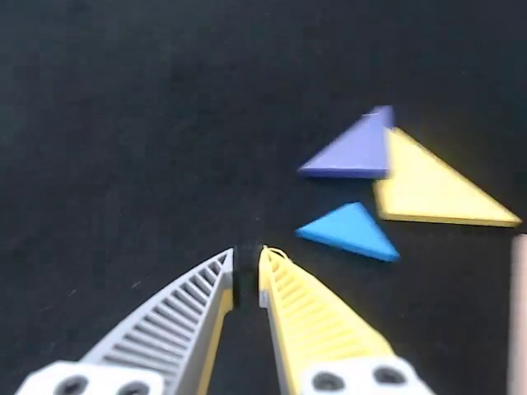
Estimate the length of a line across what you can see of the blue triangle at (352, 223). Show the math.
Real size ≈ 2.6 cm
Opposite edges: (345, 250), (359, 202)
Size in the image = √((359 − 345)² + (250 − 202)²) = 50 px
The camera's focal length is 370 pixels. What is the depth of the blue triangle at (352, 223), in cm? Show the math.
Depth = focal length × real size ÷ size in the image = 370 × 2.6 ÷ 50 = 19.2 cm
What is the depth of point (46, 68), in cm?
24.0
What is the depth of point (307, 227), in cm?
18.9
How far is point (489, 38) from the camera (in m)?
0.281
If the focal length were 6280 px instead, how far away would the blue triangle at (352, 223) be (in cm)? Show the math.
Depth = focal length × real size ÷ size in the image = 6280 × 2.6 ÷ 50 = 326.6 cm
